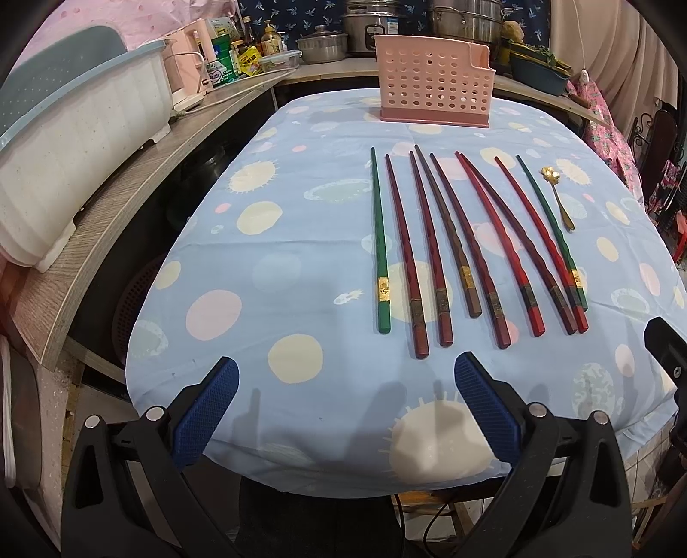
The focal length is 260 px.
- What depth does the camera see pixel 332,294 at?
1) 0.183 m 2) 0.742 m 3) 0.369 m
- 1
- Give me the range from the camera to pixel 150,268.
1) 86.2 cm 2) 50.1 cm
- 2
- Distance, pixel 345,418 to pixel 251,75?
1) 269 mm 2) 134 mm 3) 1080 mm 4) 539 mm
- 3
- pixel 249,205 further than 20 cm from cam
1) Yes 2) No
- 1
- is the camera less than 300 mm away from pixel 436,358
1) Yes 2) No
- 1
